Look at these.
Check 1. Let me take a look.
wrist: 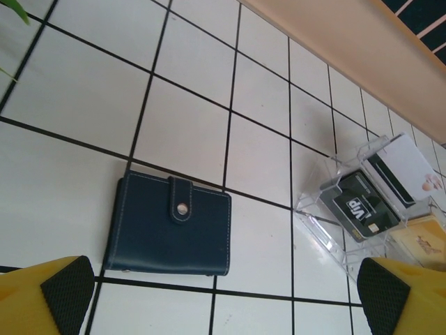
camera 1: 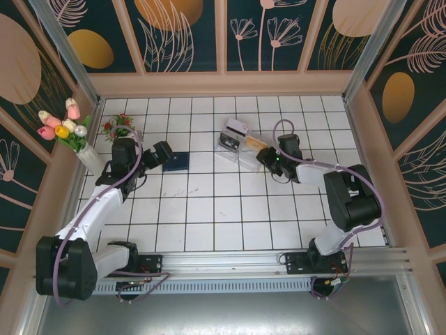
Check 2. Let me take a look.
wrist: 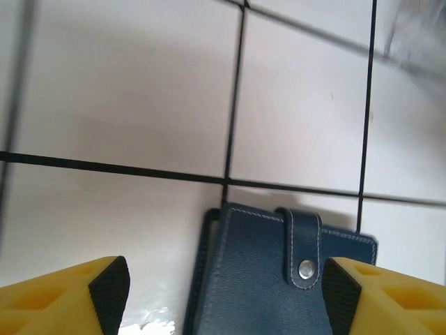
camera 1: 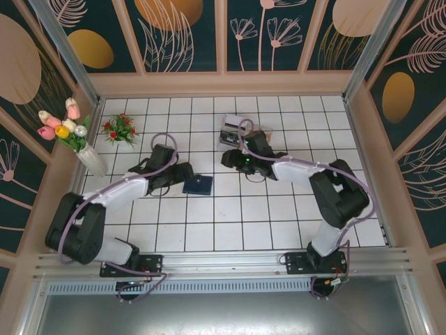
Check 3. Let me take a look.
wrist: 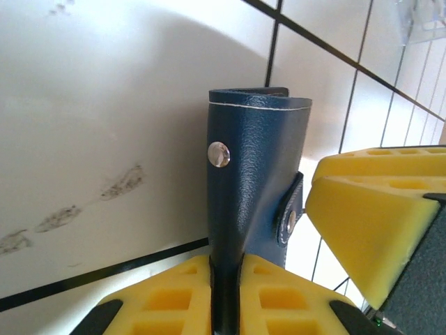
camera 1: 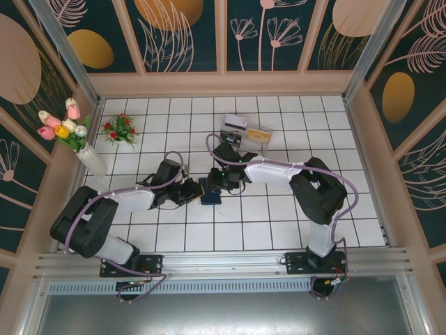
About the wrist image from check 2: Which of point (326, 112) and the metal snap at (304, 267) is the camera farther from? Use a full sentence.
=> Comparing point (326, 112) with the metal snap at (304, 267), the object at greater depth is point (326, 112).
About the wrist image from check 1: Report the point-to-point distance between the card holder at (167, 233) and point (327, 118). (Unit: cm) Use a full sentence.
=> A straight line from the card holder at (167, 233) to point (327, 118) would be 33.7 centimeters long.
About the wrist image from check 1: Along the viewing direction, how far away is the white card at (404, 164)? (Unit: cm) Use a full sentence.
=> The photo places the white card at (404, 164) at a depth of 33.8 centimeters.
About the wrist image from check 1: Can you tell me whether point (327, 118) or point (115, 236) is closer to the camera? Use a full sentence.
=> Between point (115, 236) and point (327, 118), the nearer to the camera turns out to be point (115, 236).
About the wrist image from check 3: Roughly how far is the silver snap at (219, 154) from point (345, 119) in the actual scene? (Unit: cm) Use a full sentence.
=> The real-world distance between the silver snap at (219, 154) and point (345, 119) is approximately 15.8 centimeters.
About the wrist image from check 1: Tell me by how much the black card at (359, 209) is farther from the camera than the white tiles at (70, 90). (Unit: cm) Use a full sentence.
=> The front-to-back separation from the white tiles at (70, 90) back to the black card at (359, 209) is 11.2 centimeters.
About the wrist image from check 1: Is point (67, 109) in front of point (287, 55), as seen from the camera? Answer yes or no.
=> Yes
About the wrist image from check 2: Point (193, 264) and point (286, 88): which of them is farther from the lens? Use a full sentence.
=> Measured from the camera, the farther of point (193, 264) and point (286, 88) is point (286, 88).
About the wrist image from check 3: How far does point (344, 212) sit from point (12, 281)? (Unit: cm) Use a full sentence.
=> The actual distance between point (12, 281) and point (344, 212) is close to 9.6 centimeters.
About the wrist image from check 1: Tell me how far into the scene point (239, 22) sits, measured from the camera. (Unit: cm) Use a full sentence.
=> Along the camera's viewing axis, point (239, 22) is 39.6 centimeters out.
